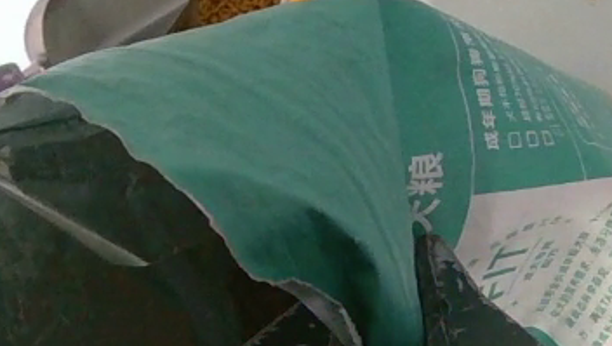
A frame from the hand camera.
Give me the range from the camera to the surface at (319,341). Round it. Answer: About 9 cm.
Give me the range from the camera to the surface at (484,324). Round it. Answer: About 9 cm.
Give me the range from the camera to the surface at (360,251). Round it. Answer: About 10 cm.
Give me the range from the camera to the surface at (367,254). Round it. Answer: About 10 cm.
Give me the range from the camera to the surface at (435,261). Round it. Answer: About 12 cm.
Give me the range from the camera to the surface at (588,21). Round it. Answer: About 44 cm.
